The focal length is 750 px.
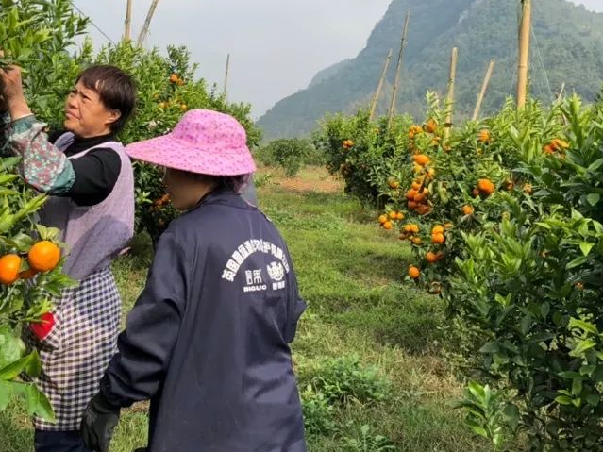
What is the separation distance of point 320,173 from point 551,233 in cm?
2144

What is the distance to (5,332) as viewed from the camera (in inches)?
56.9

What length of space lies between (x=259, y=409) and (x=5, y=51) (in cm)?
112

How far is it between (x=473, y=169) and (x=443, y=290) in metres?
1.11

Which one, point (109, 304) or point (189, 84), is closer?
point (109, 304)

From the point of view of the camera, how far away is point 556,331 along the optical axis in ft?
9.11

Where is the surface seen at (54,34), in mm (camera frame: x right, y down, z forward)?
(-913, -707, 2661)

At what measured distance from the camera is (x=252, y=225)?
1.94 m

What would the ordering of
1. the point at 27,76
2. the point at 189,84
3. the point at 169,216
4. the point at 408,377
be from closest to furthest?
1. the point at 27,76
2. the point at 408,377
3. the point at 169,216
4. the point at 189,84

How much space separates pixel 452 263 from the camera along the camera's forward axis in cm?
605

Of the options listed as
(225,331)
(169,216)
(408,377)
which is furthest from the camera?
(169,216)

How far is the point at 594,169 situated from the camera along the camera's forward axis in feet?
8.70

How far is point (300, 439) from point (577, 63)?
8624cm

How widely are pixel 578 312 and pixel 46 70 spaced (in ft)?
6.80

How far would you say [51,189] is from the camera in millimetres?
2112

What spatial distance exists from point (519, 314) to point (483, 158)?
3347 millimetres

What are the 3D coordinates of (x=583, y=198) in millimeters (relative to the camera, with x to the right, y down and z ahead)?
(952, -97, 2648)

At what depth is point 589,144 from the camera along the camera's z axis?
107 inches

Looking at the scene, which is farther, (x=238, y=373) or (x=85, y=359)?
(x=85, y=359)

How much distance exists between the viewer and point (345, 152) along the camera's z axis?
14.3 metres

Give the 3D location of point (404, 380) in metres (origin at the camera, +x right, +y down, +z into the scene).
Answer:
(0.63, 0.95, 4.80)

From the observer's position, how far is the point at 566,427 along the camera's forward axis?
2769 mm
